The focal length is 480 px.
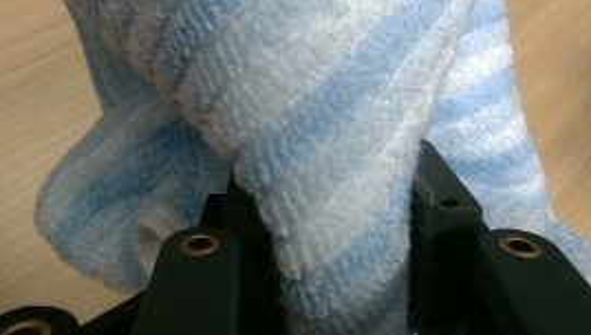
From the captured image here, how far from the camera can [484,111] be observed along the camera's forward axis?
0.108 metres

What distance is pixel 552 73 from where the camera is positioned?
1.189ft

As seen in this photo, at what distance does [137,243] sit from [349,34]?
0.210 ft

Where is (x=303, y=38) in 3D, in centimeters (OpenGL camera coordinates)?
(0.1, 1.9, -7.0)

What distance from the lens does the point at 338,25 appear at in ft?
0.235

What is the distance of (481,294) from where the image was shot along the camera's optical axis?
7.0 centimetres

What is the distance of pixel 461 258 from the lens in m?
0.077

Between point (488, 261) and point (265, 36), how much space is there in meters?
0.045

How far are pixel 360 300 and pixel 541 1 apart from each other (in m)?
0.400

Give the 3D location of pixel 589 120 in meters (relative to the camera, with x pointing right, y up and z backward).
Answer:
(0.220, 0.036, -0.357)

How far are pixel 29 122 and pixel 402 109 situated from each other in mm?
218

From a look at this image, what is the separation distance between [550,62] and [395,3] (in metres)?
0.345

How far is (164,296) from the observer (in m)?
0.061

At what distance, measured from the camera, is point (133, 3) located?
0.073 meters

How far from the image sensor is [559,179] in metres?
0.328

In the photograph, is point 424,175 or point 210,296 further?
point 424,175

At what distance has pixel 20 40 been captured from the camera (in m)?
0.247

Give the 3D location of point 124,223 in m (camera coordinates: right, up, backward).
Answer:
(-0.037, -0.012, -0.104)

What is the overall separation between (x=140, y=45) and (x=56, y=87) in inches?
7.77
